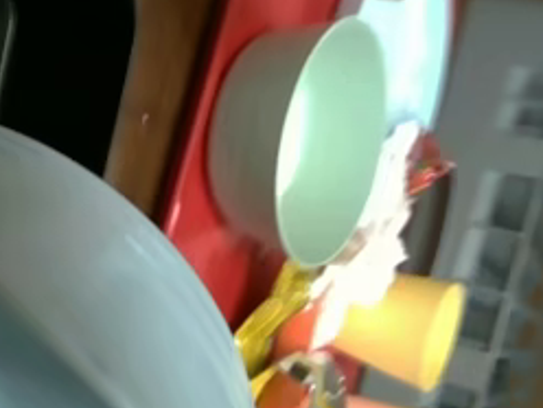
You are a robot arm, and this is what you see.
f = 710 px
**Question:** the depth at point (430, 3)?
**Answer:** 516mm.

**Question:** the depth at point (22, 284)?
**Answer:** 59mm.

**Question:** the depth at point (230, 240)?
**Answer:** 360mm.

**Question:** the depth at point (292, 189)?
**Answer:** 381mm.

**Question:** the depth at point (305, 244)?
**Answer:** 354mm.

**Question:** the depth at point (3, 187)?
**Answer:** 68mm.

